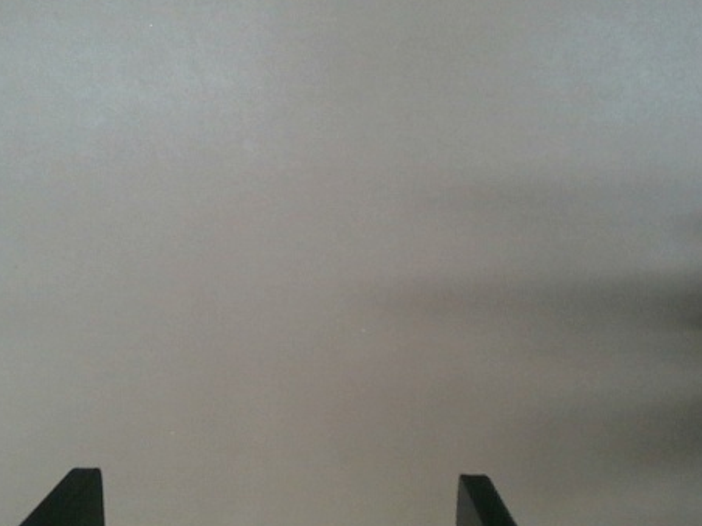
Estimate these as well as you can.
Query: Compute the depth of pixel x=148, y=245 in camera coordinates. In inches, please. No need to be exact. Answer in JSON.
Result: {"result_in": 23}
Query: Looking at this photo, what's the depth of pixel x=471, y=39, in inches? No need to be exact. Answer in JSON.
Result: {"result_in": 22}
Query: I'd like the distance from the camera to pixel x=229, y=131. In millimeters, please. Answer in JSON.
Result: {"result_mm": 557}
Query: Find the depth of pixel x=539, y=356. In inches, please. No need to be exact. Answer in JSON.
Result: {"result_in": 24}
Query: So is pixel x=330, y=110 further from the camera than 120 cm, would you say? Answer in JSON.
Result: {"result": false}
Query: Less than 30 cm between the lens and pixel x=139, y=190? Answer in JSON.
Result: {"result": false}
